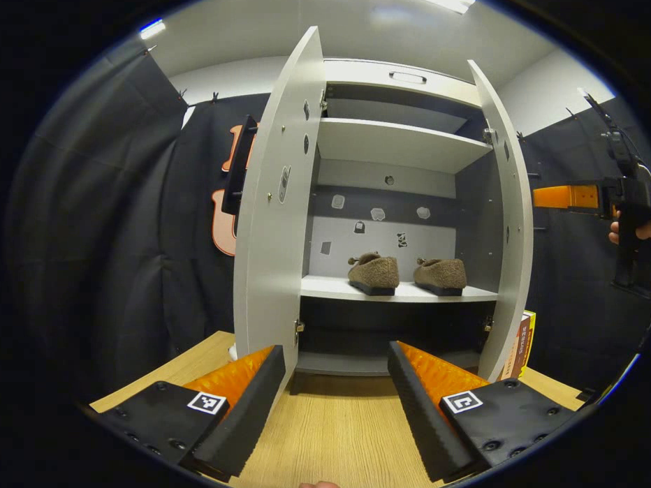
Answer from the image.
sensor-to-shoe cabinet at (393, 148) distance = 60 centimetres
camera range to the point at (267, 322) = 24 centimetres
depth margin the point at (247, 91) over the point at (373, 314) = 20 centimetres
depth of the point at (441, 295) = 44 centimetres
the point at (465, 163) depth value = 59 centimetres
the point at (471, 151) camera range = 50 centimetres
